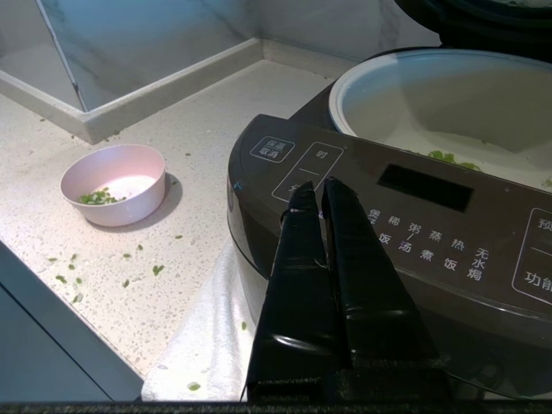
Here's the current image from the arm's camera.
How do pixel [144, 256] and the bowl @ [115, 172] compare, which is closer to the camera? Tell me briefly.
Pixel [144, 256], I think.
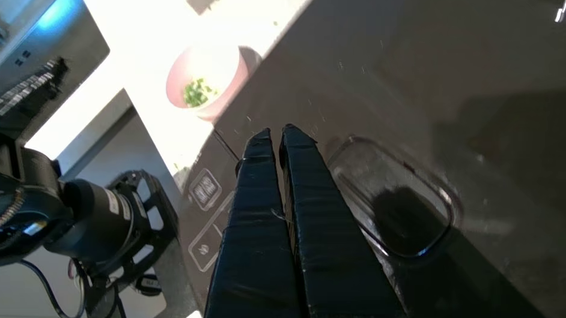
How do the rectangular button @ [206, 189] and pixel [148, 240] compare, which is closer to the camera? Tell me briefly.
The rectangular button @ [206, 189], I think.
